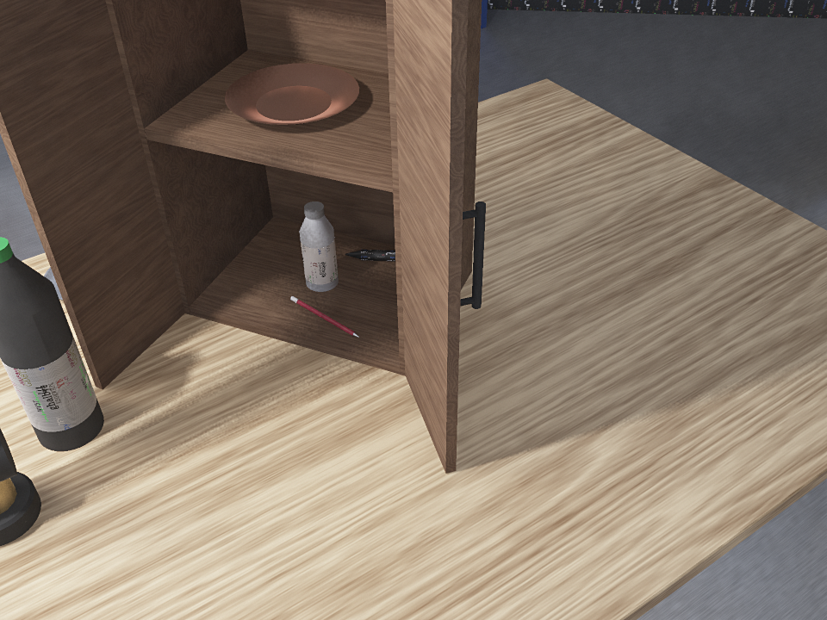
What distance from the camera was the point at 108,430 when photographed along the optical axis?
115.9cm

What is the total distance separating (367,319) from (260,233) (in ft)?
0.990

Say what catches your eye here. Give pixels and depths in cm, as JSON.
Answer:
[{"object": "bottle", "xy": [318, 249], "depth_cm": 129.8}, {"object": "plate", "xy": [292, 94], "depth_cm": 118.5}]

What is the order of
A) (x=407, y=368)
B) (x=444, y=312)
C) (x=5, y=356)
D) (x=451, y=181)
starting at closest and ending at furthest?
(x=451, y=181) < (x=444, y=312) < (x=5, y=356) < (x=407, y=368)

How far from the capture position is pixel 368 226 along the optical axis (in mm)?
1440

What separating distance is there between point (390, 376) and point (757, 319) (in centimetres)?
57.9

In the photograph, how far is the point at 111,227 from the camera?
44.71 inches

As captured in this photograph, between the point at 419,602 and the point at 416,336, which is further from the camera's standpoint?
the point at 416,336

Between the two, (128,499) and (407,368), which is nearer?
(128,499)

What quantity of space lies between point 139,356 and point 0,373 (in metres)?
0.201

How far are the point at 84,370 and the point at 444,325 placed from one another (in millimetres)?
499

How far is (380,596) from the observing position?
96.3 cm

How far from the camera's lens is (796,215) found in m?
1.520

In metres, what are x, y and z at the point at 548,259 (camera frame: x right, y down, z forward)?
(0.229, -0.086, 1.434)

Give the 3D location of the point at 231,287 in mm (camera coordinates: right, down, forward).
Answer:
(-295, -37, 1366)

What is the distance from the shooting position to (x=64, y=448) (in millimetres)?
1129

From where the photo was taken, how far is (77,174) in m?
1.055

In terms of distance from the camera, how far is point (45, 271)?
4.698 feet
